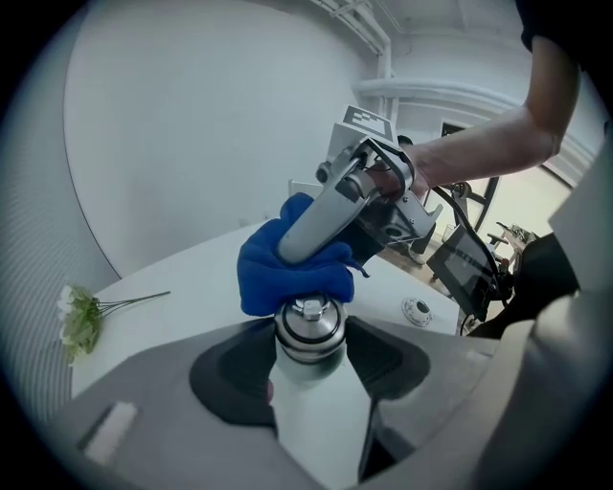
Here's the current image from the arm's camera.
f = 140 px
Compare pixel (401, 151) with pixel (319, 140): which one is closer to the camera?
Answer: pixel (401, 151)
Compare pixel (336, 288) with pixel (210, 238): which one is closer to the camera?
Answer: pixel (336, 288)
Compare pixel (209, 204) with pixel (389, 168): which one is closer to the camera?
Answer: pixel (389, 168)
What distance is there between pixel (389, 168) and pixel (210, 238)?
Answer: 1.456 metres
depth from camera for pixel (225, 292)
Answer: 0.259 metres
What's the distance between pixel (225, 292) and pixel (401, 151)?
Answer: 0.342 metres
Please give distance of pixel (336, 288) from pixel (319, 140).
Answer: 1.843 metres
